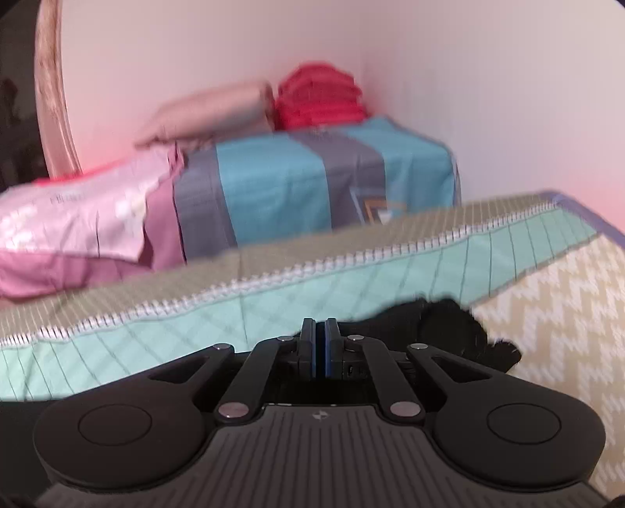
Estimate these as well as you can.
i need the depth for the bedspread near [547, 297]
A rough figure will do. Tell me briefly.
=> Roughly 19 cm.
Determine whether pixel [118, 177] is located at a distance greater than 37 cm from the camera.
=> Yep.
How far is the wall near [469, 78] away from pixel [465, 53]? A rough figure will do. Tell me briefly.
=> 8 cm or so.
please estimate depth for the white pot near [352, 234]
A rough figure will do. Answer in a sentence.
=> I can't see the white pot here.
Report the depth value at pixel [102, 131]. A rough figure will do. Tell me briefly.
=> Around 97 cm.
